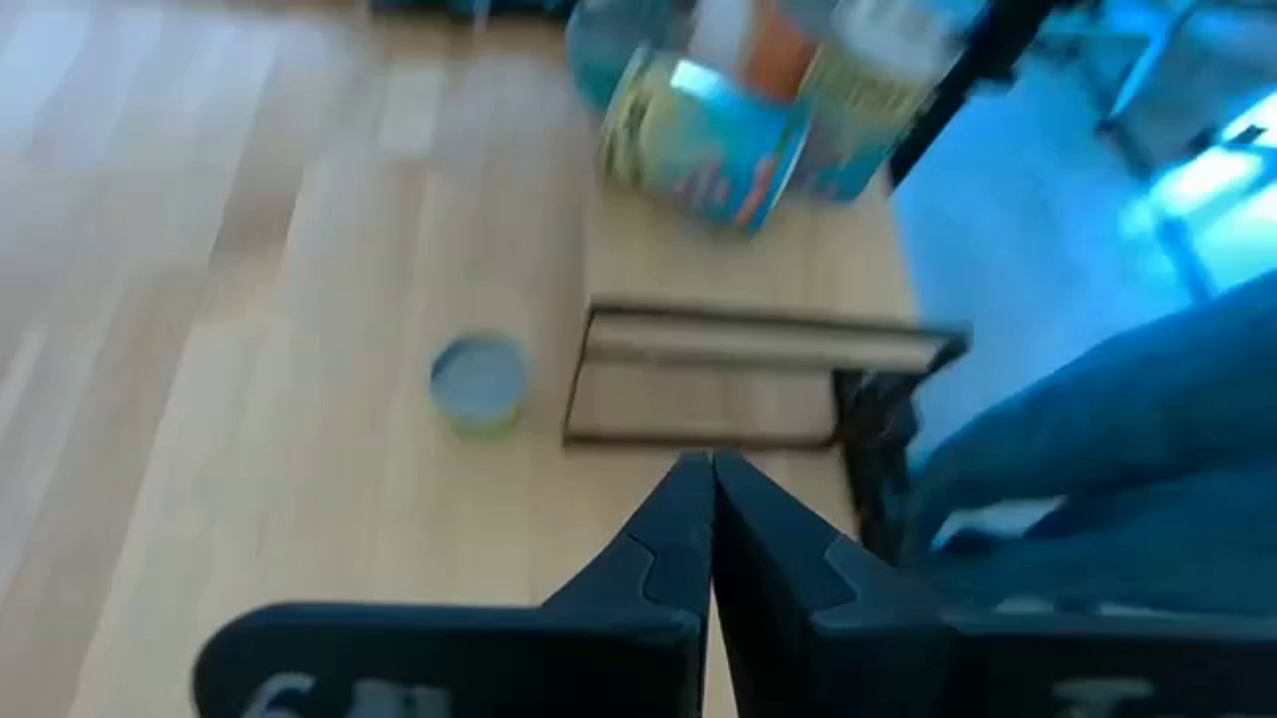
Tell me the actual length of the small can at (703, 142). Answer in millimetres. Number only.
100
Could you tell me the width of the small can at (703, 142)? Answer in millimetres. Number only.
67
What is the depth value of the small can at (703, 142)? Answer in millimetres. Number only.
332
